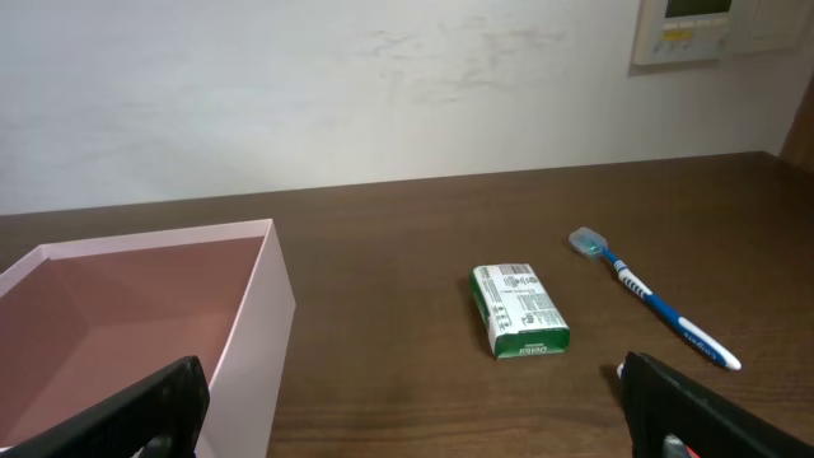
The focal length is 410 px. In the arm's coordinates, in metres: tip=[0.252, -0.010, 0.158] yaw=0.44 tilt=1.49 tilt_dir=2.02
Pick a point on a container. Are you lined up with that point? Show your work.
Container: at (267, 331)
Spot straight below the gripper: below the picture
Gap right in the picture ≈ -0.107 m
Gap up in the picture ≈ 0.152 m
Picture right, in the arm's axes = (cos(yaw), sin(yaw)) = (cos(0.44), sin(0.44)) = (0.905, 0.426)
Picture up, in the arm's axes = (-sin(yaw), cos(yaw)) = (-0.426, 0.905)
Move = gap right × picture right + gap up × picture up = -0.107 × (0.905, 0.426) + 0.152 × (-0.426, 0.905) = (-0.162, 0.092) m
New position = tip + move = (0.252, -0.010) + (-0.162, 0.092) = (0.090, 0.082) m
Distance to move = √((-0.162)² + 0.092²) = 0.186 m
Lined up (within 0.02 m)? 0.186 ≥ 0.02, so no
